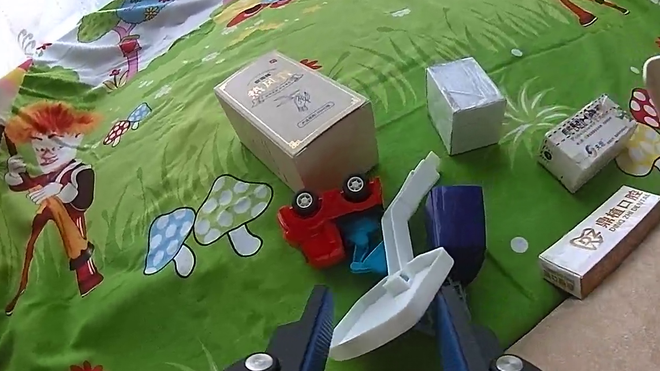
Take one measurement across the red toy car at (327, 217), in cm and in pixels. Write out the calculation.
Physical span ≈ 4.7 cm
Opposite edges: (297, 248), (366, 179)
Span in pixels = √((366 - 297)² + (248 - 179)²) = 98 px
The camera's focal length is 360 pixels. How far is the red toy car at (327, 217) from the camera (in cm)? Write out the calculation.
Depth = focal length · physical span / span in pixels = 360 · 4.7 / 98 = 17.3 cm
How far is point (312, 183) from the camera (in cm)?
18.3
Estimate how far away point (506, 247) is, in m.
0.182
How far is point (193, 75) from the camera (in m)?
0.313
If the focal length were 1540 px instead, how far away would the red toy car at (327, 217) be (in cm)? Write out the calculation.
Depth = focal length · physical span / span in pixels = 1540 · 4.7 / 98 = 73.9 cm
